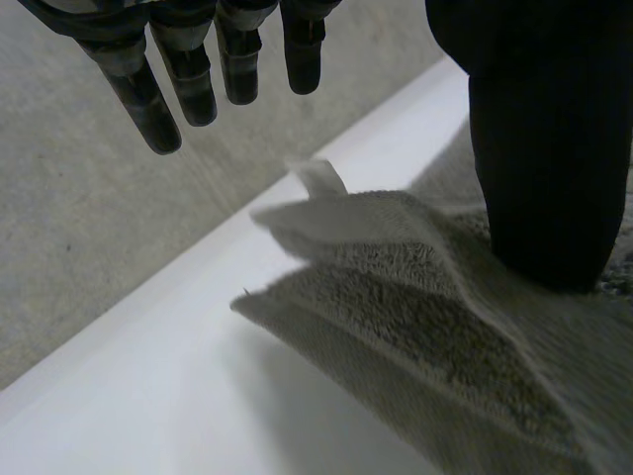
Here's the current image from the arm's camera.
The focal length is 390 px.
estimated 3D distance, the spot at (34, 384) to the spot at (24, 63) (m): 0.39
estimated depth of the spot at (139, 159) (m): 0.55
distance the spot at (365, 181) to the spot at (139, 159) (m): 0.35
distance from the spot at (64, 382) to the spot at (55, 382) (m): 0.03
depth order the spot at (34, 384) vs the spot at (365, 181) - farther: spot at (34, 384)
camera-to-spot at (98, 264) distance (m): 0.54
excess range of the spot at (24, 63) relative to the spot at (55, 382) (m): 0.07
